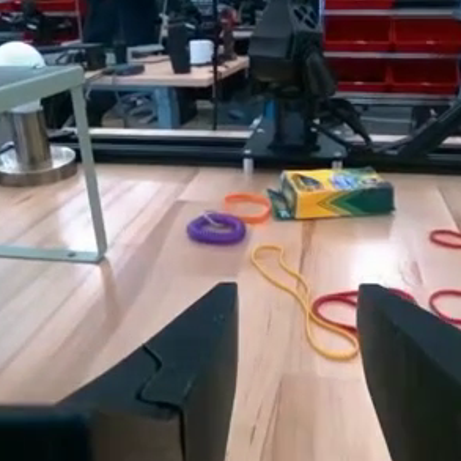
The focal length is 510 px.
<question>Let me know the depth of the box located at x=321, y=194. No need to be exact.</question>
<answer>I'd say 48cm.</answer>
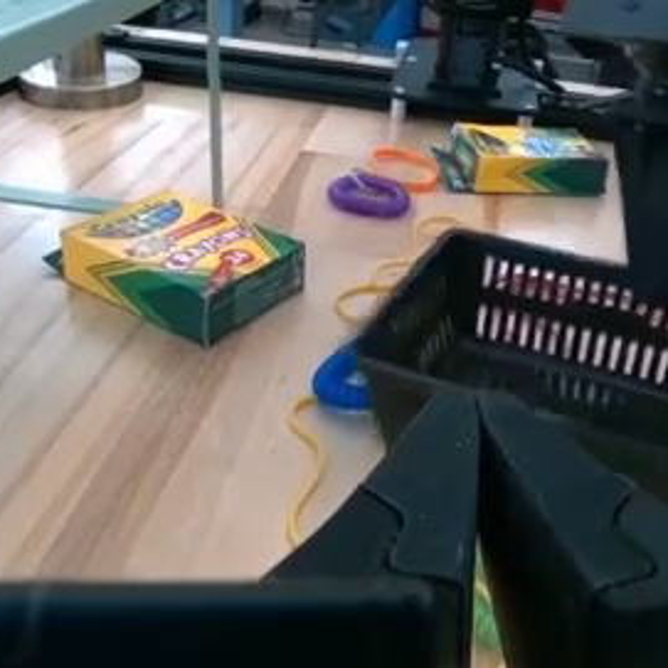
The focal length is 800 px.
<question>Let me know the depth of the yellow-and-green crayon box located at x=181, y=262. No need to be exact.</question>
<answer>I'd say 37cm.</answer>
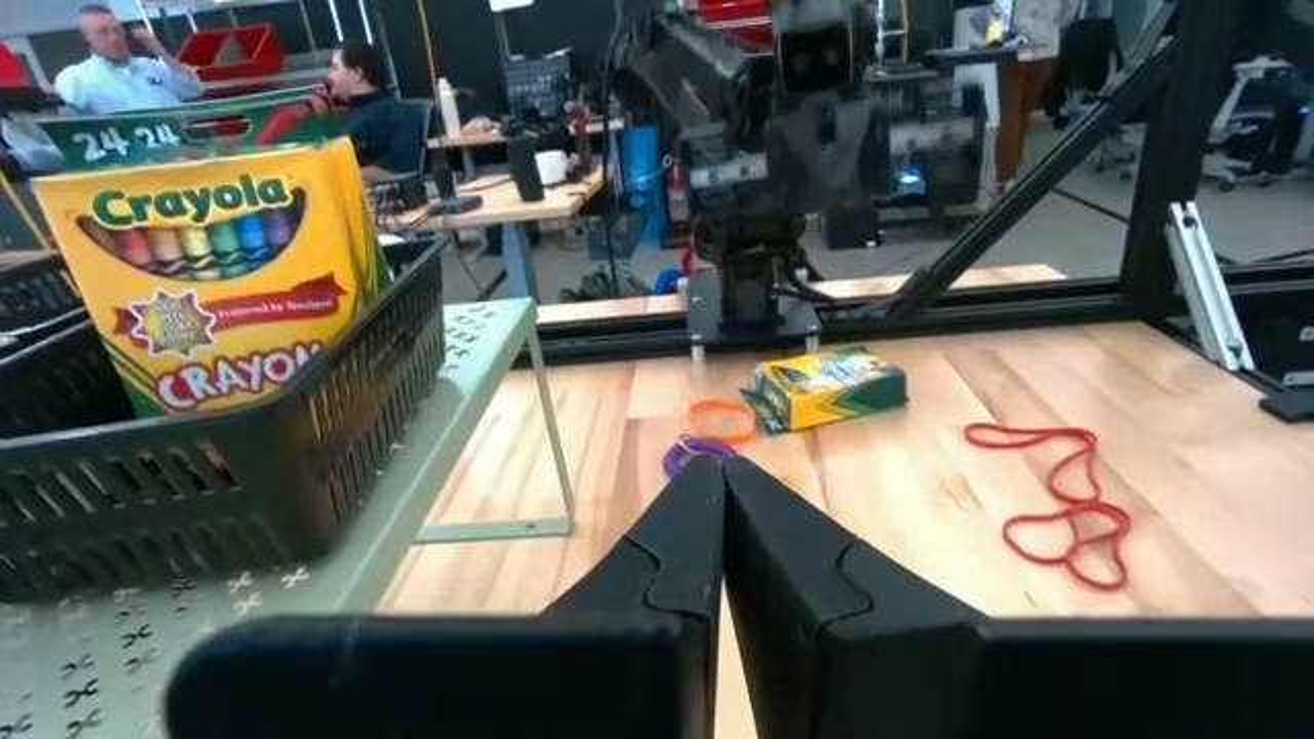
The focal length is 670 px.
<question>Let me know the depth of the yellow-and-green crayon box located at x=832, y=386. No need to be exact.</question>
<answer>I'd say 51cm.</answer>
